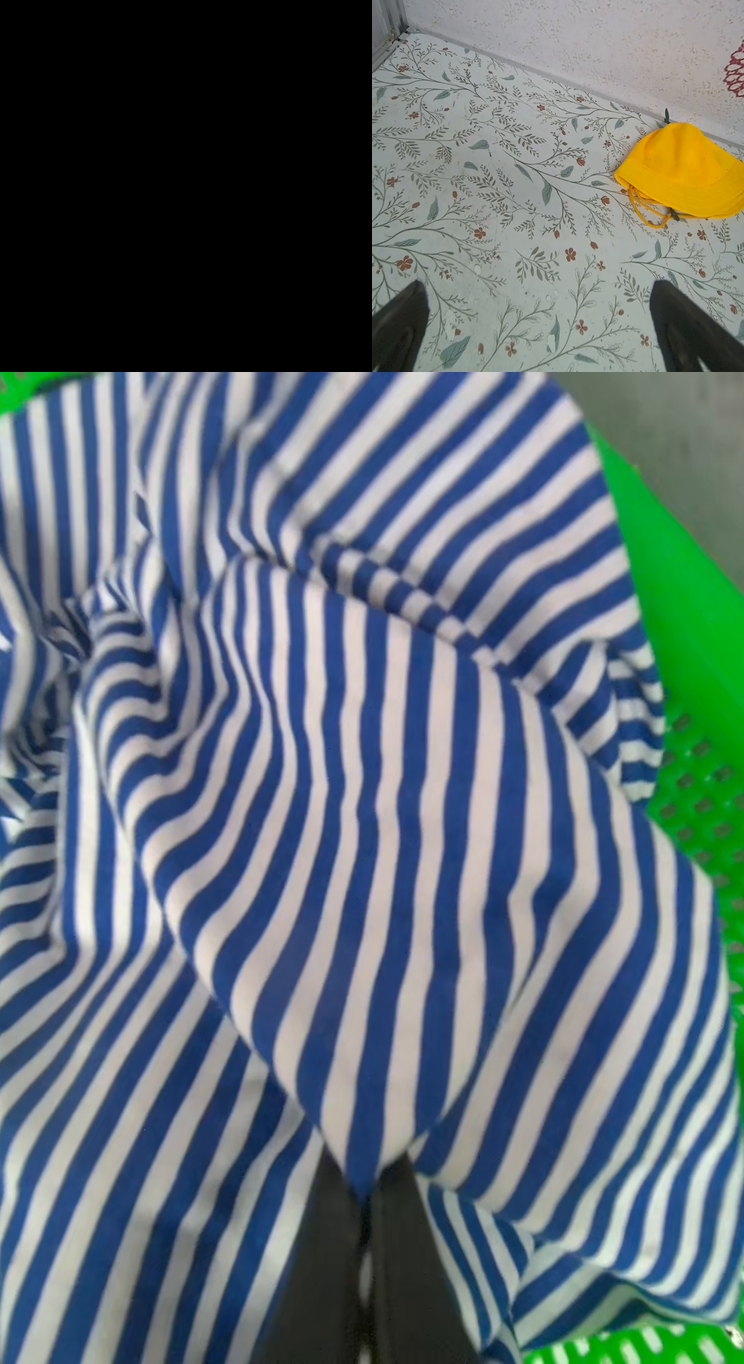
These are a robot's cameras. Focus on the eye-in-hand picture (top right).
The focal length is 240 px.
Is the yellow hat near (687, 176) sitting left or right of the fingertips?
Right
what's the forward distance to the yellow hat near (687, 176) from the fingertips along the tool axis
11.7in
